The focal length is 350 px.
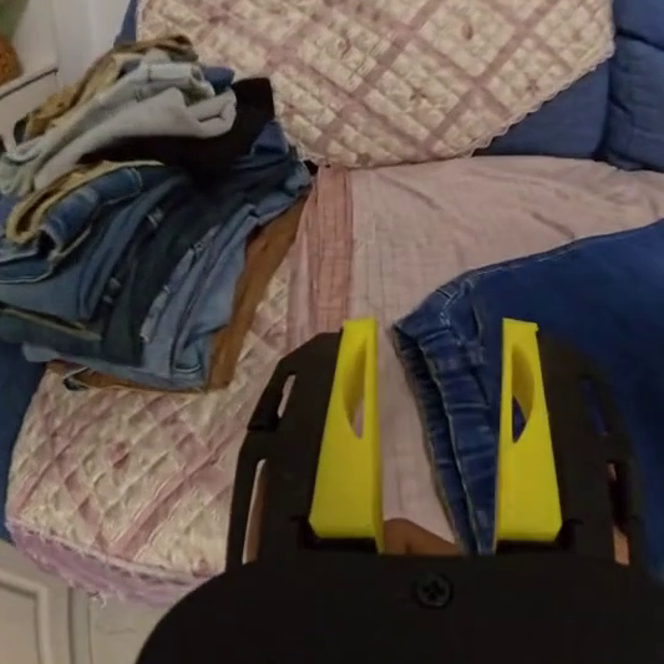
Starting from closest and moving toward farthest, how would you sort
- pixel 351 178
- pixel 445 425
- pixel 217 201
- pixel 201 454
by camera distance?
pixel 445 425
pixel 201 454
pixel 217 201
pixel 351 178

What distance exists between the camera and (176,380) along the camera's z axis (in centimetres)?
55.6

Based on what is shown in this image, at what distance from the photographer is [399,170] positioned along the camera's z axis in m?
0.914

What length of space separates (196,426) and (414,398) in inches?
13.81

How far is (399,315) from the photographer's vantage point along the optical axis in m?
0.588

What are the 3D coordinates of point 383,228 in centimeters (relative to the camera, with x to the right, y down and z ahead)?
(10.8, -23.1, 75.7)

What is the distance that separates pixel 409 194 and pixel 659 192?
835 mm

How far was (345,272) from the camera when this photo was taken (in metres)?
0.683

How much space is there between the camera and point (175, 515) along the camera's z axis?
1.518 ft

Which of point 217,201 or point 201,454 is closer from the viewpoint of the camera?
point 201,454

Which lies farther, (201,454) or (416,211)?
(416,211)

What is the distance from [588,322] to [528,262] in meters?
0.182

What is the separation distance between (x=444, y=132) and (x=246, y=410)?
845 millimetres

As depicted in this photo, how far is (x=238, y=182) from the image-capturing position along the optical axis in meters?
0.664

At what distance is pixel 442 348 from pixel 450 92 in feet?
2.365

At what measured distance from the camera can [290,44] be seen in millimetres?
763

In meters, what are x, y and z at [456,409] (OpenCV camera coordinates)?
(0.160, 0.103, 0.432)

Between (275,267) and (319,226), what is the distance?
14.2 cm

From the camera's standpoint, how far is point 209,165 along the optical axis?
57.0 cm

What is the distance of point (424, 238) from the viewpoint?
0.716m

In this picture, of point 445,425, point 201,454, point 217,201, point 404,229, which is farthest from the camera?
point 404,229

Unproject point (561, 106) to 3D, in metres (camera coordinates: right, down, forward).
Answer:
(0.624, -0.678, 0.734)

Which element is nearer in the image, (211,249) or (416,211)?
(211,249)
